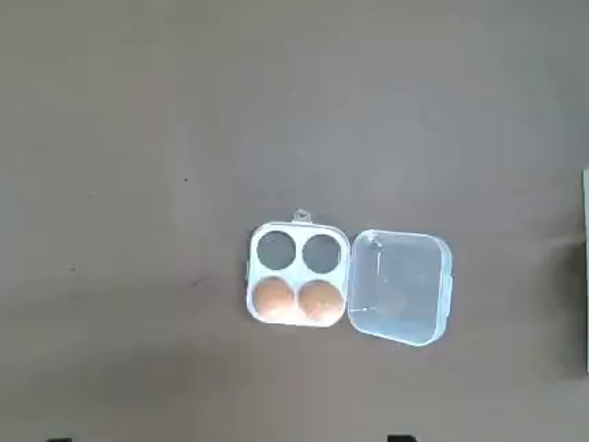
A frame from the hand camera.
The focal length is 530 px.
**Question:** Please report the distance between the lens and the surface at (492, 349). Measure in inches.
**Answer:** 23.0 in

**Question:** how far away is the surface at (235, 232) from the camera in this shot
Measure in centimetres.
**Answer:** 57.0 cm

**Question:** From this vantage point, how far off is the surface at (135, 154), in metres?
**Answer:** 0.566 m

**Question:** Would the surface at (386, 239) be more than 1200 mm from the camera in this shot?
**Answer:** no

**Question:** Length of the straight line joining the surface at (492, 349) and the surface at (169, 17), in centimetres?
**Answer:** 50.3 cm

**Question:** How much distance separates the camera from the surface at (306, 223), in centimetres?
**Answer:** 56.8 cm

